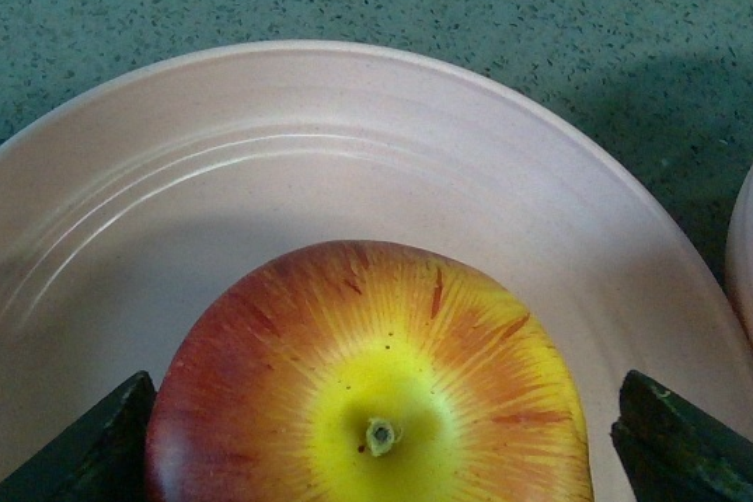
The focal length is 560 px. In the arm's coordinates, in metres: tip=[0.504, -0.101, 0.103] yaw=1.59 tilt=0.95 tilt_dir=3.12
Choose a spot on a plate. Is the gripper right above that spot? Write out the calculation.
Plate: pixel (62, 274)
Where the gripper would land: (376, 379)
Offset right in the picture ≈ -0.072 m
Offset up in the picture ≈ 0.029 m
Picture right, in the arm's axes = (cos(yaw), sin(yaw)) = (cos(1.59), sin(1.59)) = (-0.019, 1.000)
Picture up, in the arm's axes = (-sin(yaw), cos(yaw)) = (-1.000, -0.019)
Move = offset right * picture right + offset up * picture up = -0.072 * (-0.019, 1.000) + 0.029 * (-1.000, -0.019) = (-0.028, -0.073) m
Target = tip + move = (0.504, -0.101) + (-0.028, -0.073) = (0.476, -0.174) m
Distance to move = sqrt((-0.028)^2 + (-0.073)^2) = 0.078 m
Lined up (within 0.02 m)? 0.078 >= 0.02, so no
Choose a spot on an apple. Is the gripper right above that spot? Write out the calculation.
Apple: pixel (366, 425)
Where the gripper would land: (376, 379)
Offset right in the picture ≈ -0.005 m
Offset up in the picture ≈ -0.012 m
Picture right, in the arm's axes = (cos(yaw), sin(yaw)) = (cos(1.59), sin(1.59)) = (-0.019, 1.000)
Picture up, in the arm's axes = (-sin(yaw), cos(yaw)) = (-1.000, -0.019)
Move = offset right * picture right + offset up * picture up = -0.005 * (-0.019, 1.000) + (-0.012) * (-1.000, -0.019) = (0.012, -0.005) m
Target = tip + move = (0.504, -0.101) + (0.012, -0.005) = (0.516, -0.106) m
Distance to move = sqrt(0.012^2 + (-0.005)^2) = 0.013 m
Lined up (within 0.02 m)? 0.013 < 0.02, so yes
